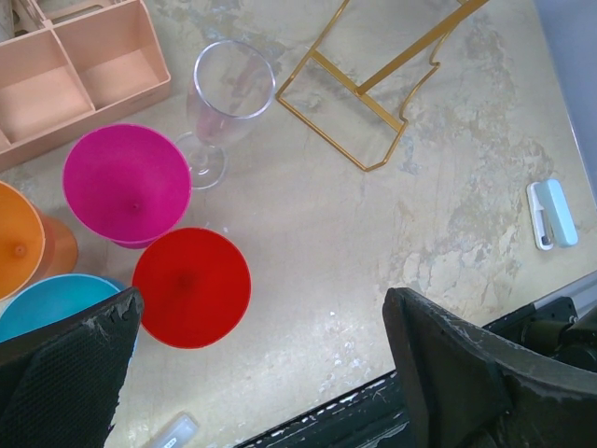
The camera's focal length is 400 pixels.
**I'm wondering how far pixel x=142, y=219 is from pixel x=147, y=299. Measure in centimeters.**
10.6 cm.

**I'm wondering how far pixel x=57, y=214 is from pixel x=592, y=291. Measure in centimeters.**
77.6 cm.

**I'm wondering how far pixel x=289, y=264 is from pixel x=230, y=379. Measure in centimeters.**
14.5 cm.

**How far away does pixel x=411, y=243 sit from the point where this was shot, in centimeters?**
54.5 cm.

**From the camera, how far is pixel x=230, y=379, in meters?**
0.440 m.

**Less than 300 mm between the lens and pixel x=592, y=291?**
No.

